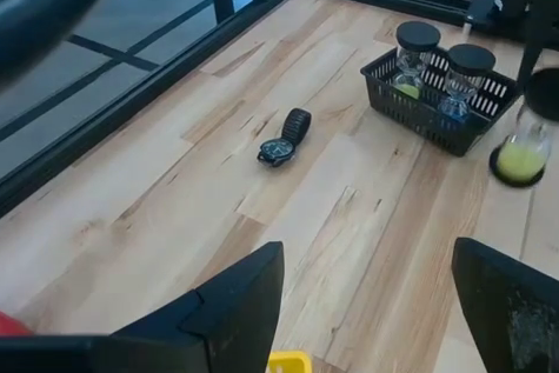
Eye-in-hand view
Hey, is the black cap seen at 472,59 more than 14 cm away from the gripper's fingertips if you measure in a straight line? (yes/no) Yes.
Is the black lid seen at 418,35 to the left of the tool center point of the end effector? (yes/no) No.
Which way in the frame, right or left, does the black basket seen at 454,133 need to be nudged to align with the gripper? Left.
With the black cap seen at 472,59 as the fixed target, is the black basket seen at 454,133 moved down or up in the image? Up.
Down or up in the image: which way moves the gripper toward the black lid? Up.
